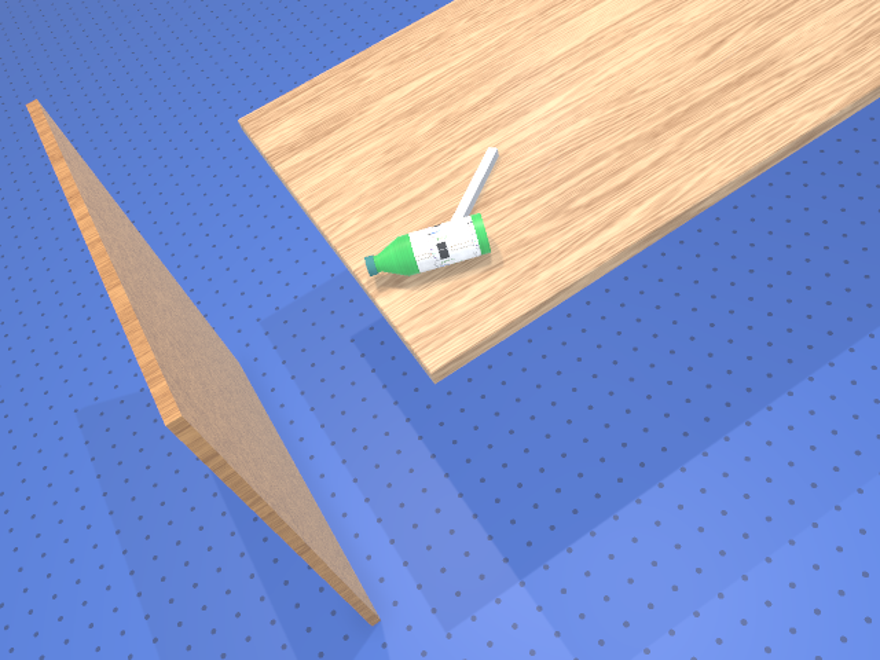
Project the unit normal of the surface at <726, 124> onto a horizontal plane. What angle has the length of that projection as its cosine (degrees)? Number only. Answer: 90
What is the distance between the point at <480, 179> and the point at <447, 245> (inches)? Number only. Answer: 7
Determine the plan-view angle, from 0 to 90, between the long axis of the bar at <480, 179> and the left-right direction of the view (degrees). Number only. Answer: 67
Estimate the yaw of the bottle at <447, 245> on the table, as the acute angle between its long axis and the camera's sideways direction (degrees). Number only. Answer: 11
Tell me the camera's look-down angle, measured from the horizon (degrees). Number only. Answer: 53
